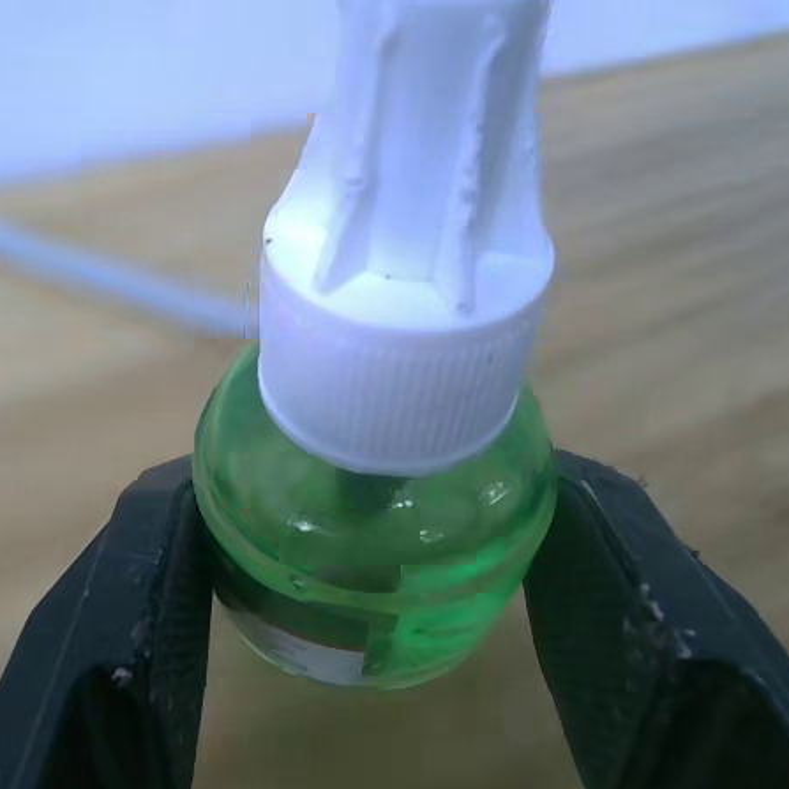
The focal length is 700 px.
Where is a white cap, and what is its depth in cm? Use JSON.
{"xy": [406, 269], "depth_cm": 5.8}
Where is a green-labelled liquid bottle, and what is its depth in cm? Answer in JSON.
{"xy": [375, 463], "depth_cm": 6.4}
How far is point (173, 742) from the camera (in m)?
0.065
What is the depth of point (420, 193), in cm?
5.6
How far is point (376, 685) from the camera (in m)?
0.083
